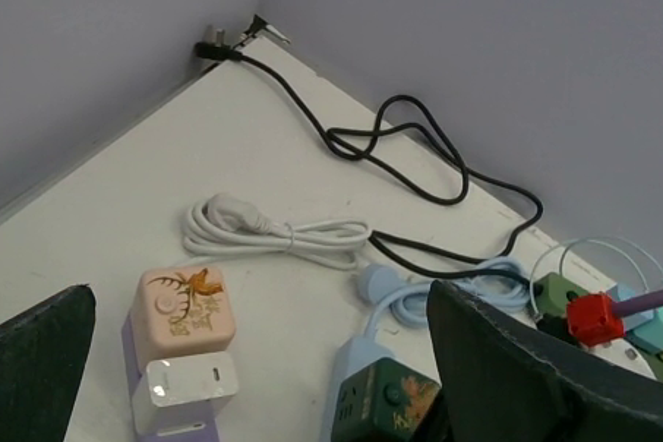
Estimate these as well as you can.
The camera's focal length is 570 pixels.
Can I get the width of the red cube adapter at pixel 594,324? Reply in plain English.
Somewhere near 21 millimeters.

